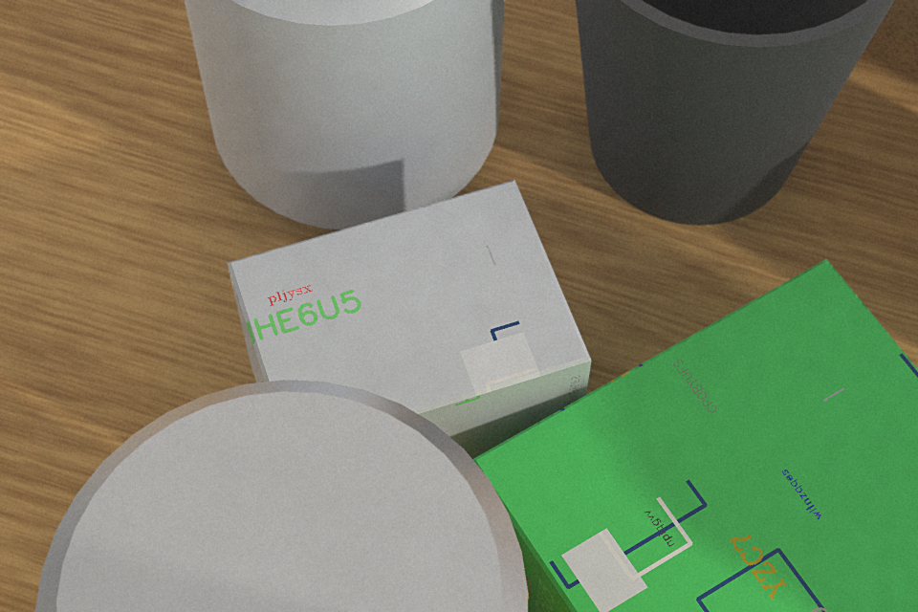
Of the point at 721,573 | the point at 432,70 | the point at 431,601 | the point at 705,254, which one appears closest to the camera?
the point at 431,601

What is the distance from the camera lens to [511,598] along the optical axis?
252 millimetres

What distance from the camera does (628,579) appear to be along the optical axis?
32.7cm

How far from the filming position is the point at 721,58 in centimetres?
33.5

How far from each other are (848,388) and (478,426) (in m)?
0.076

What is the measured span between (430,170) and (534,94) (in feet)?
0.170

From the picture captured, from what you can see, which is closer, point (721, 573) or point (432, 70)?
point (721, 573)

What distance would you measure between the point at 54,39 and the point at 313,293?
13.5 centimetres

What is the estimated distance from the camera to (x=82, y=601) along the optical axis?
0.820 ft

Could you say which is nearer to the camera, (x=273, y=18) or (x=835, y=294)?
(x=273, y=18)

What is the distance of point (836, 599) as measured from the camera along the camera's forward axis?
1.068 ft

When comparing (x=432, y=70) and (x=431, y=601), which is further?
(x=432, y=70)

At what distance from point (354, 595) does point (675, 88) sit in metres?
0.147

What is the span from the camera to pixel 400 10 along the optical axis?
13.17 inches

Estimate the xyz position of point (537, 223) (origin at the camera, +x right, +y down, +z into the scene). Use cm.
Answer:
(1.9, -2.0, 41.0)

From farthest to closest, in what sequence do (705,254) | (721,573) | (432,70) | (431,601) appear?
(705,254) > (432,70) > (721,573) > (431,601)

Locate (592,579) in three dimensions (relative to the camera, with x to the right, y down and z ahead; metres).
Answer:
(0.026, 0.053, 0.327)

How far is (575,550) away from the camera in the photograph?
33.0cm

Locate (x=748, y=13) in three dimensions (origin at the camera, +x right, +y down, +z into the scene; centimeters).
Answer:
(7.1, -7.2, 41.4)

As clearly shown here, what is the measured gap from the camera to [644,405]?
0.345 meters

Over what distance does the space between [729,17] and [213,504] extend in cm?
21.6

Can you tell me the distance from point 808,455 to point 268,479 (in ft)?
0.420

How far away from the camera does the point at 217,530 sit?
0.255 metres
